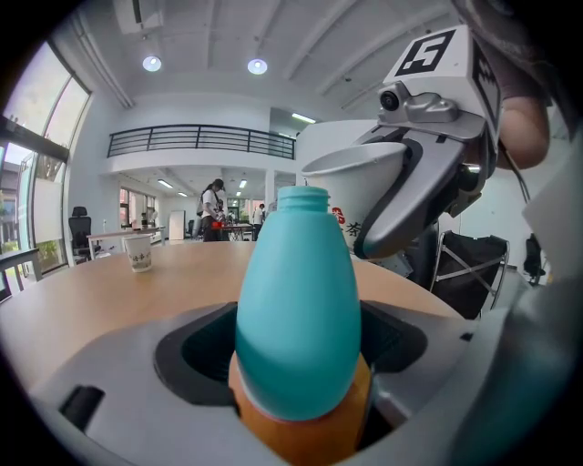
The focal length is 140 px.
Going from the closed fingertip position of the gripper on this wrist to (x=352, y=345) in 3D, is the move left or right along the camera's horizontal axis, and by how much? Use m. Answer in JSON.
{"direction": "right", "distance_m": 0.026}

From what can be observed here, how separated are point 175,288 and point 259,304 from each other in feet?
0.82

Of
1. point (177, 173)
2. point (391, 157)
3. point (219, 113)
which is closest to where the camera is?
point (391, 157)

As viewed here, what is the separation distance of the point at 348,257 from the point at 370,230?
0.02 meters

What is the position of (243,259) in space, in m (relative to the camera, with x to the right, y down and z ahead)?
(-0.148, 0.080, 0.395)

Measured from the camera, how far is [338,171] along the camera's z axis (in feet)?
0.22

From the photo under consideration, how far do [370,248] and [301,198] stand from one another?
4.9 centimetres

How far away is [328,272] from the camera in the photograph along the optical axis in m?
0.06

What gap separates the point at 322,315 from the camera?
0.194 ft

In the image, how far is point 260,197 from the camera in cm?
507.2

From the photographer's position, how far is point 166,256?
0.37 metres

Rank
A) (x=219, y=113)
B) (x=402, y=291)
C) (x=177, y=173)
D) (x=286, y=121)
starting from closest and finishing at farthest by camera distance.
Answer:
(x=402, y=291) → (x=219, y=113) → (x=177, y=173) → (x=286, y=121)

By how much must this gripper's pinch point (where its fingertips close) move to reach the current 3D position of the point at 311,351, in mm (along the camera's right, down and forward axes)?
(1, 6, -54)

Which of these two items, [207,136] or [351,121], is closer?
[351,121]

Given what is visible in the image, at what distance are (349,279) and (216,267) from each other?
0.35m

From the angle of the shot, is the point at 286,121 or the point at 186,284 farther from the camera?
the point at 286,121

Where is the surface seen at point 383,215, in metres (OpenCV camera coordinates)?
(0.050, -0.010, 0.069)

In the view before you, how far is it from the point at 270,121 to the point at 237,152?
5.547 feet

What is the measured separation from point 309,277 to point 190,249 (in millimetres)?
588

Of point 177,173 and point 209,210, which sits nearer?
point 209,210

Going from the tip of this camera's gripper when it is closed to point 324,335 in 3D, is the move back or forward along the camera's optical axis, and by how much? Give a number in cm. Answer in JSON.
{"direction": "back", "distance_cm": 5.2}

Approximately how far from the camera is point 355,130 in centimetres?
205.3

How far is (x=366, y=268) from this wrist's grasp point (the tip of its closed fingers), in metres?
0.32

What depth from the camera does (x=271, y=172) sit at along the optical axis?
3.73 meters

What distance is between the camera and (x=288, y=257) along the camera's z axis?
0.07m

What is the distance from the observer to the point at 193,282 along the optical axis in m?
0.23

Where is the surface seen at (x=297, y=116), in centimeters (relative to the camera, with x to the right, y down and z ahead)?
(14.9, -397.7, 385.6)
